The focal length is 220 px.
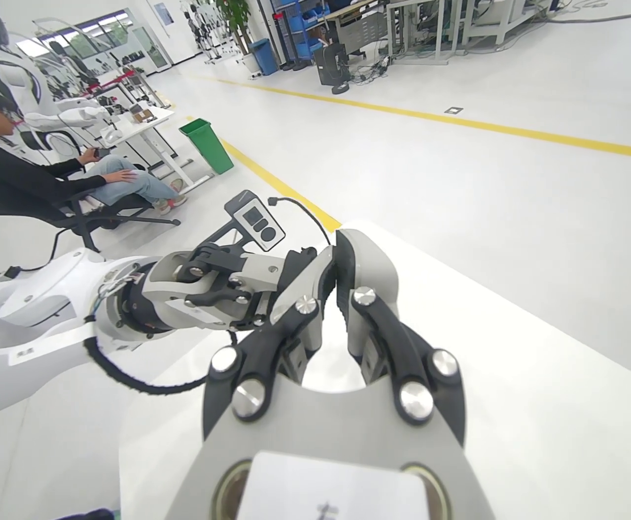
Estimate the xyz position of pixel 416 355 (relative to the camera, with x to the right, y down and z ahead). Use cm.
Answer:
(2.5, 3.4, 6.7)

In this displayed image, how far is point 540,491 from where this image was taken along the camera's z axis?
0.227 metres

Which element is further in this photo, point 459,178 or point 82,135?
point 82,135

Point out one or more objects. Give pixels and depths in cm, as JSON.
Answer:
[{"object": "table", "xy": [493, 344], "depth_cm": 31.4}, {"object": "green bin", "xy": [206, 143], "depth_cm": 210.4}]

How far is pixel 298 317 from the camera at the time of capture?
0.261 feet

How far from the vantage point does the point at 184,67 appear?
5163 mm

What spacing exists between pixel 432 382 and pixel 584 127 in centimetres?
234.7

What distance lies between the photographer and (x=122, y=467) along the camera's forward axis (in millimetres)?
322

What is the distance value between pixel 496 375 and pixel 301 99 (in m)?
3.799

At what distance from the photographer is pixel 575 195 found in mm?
1191

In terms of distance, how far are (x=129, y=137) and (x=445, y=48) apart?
3.771 metres

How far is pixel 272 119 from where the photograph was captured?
298.8 centimetres

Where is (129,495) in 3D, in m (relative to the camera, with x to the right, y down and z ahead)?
(-0.282, 0.348, 0.299)

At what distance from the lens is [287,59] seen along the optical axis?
170.71 inches

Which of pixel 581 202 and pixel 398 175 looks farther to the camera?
pixel 398 175

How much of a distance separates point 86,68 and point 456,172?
6.437 meters

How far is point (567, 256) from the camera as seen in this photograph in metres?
1.009

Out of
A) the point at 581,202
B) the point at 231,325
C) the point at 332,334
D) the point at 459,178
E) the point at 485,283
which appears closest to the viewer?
the point at 231,325
